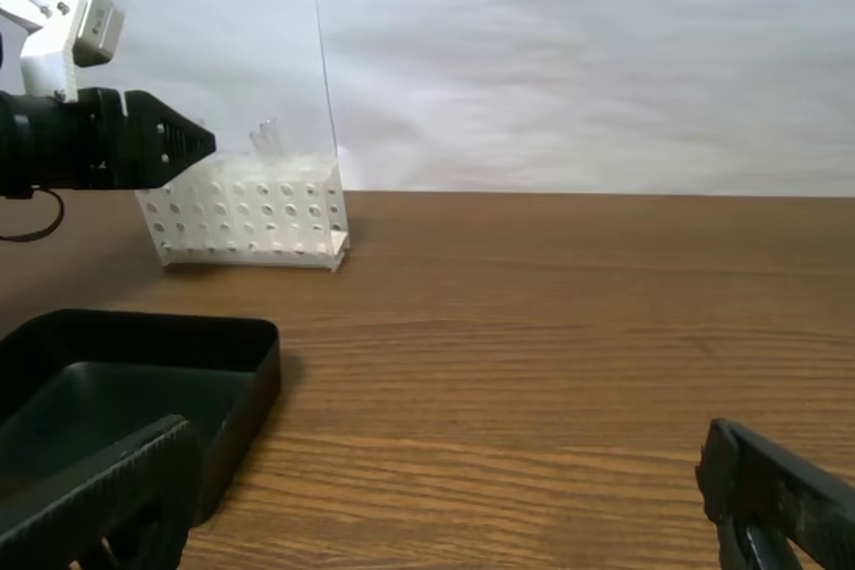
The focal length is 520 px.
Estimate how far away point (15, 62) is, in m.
0.601
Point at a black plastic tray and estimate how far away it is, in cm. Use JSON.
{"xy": [91, 372], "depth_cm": 36.8}
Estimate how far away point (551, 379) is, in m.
0.358
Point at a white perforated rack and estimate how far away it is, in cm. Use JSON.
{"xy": [249, 211], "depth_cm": 46.4}
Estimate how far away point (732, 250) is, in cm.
49.9
